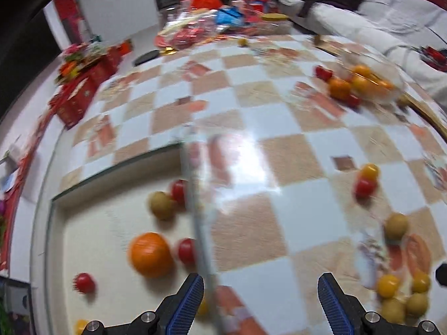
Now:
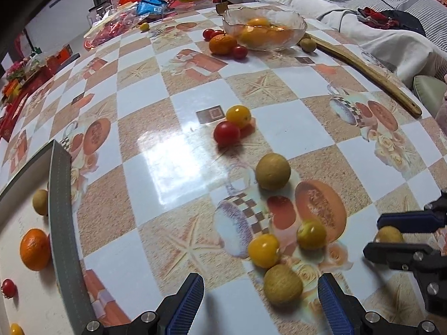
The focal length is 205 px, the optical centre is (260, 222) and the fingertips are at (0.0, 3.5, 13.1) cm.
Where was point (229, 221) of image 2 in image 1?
[364, 260]
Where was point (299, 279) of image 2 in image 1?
[403, 307]
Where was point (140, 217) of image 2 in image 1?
[293, 246]
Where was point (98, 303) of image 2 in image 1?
[231, 318]
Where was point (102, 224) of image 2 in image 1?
[246, 244]
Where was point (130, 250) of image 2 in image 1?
[279, 274]
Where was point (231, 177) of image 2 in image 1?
[365, 225]
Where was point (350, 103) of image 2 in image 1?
[436, 167]
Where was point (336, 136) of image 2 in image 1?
[428, 199]
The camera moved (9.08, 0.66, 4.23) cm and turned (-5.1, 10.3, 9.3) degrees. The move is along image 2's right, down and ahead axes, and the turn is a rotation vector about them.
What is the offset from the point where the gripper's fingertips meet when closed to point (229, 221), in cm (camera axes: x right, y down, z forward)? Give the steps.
Same point in image 1: (364, 260)
Lens distortion: too large to triangulate
Depth by eye: about 14.8 cm
Right of the camera = (x - centre x) * depth / focal length = (229 - 260) * 14.8 / 205 = -2.2 cm
Down from the camera = (y - centre y) * depth / focal length = (221 - 222) * 14.8 / 205 = -0.1 cm
Offset = (right, down, depth) - fingertips = (-2.2, -0.1, 14.8) - (0.0, 3.5, 13.1) = (-2.2, -3.6, 1.7) cm
Between the fingers? no
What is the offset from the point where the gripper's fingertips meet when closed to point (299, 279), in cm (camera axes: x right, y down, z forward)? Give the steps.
Same point in image 1: (403, 307)
Lens distortion: too large to triangulate
Depth by eye: about 12.6 cm
Right of the camera: about 2.5 cm
Down from the camera: about 3.7 cm
Offset = (right, down, depth) - fingertips = (2.5, 3.7, 12.6) - (0.0, 3.5, 13.1) = (2.5, 0.2, -0.5) cm
Between the fingers? maybe
